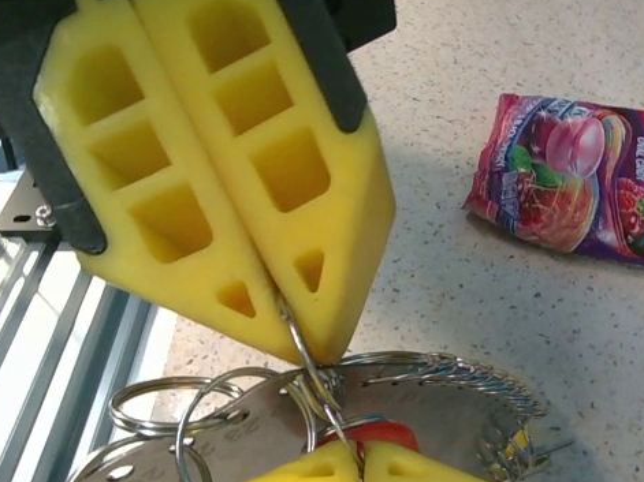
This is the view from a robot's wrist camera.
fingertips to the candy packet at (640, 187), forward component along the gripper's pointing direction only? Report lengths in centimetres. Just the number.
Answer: 21.0
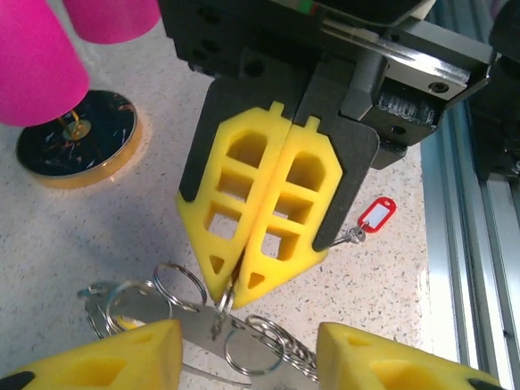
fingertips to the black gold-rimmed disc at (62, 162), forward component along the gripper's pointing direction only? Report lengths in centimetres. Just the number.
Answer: 31.8
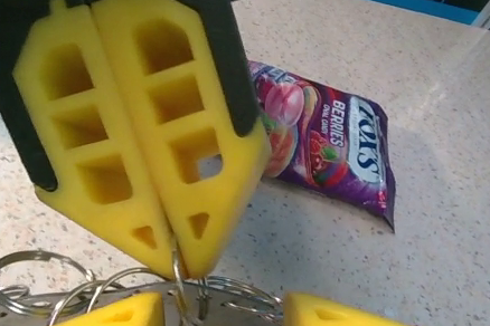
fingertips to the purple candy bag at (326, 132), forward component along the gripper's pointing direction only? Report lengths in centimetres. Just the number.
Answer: 25.2
